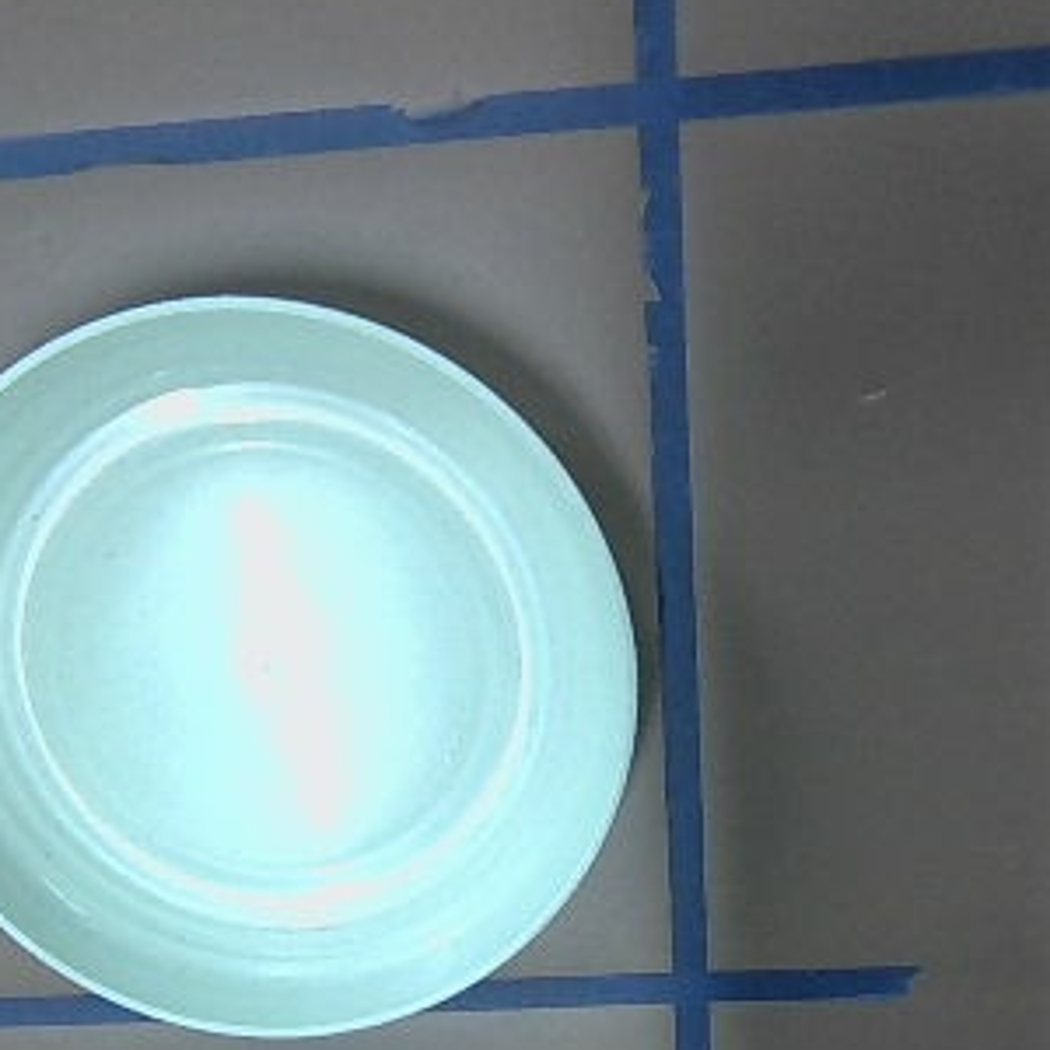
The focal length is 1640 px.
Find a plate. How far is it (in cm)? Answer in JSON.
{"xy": [260, 656], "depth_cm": 43.3}
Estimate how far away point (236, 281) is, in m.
0.41
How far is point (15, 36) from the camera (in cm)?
39.5
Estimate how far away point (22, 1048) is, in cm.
48.7
